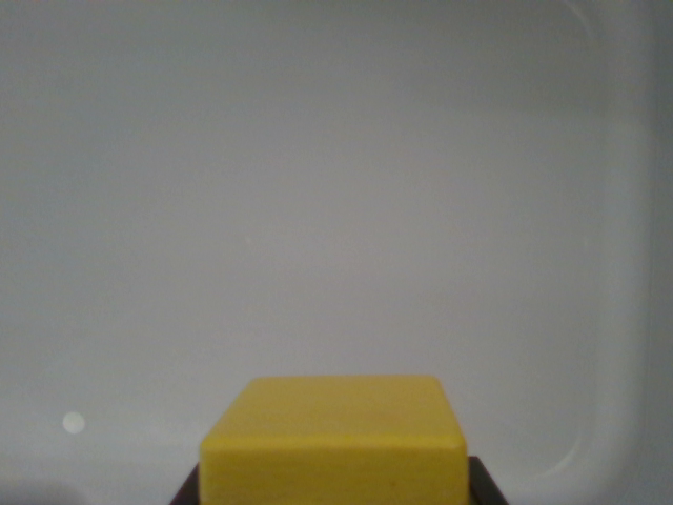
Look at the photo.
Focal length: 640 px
### Is point (72, 423) in excess of 300 millimeters from the lens? Reply YES or NO.
YES

### Along the viewing direction, how far away is point (568, 177)? Use millimetres.
Approximately 435 millimeters.

### How far is point (65, 166) from me, looking through this camera? Use millimetres.
That's 458 millimeters.

